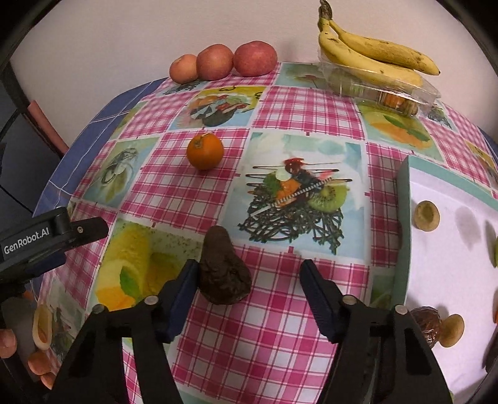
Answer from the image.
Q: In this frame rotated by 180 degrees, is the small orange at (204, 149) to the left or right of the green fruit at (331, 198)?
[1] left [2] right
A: [2]
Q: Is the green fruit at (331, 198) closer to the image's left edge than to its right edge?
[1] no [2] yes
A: [1]
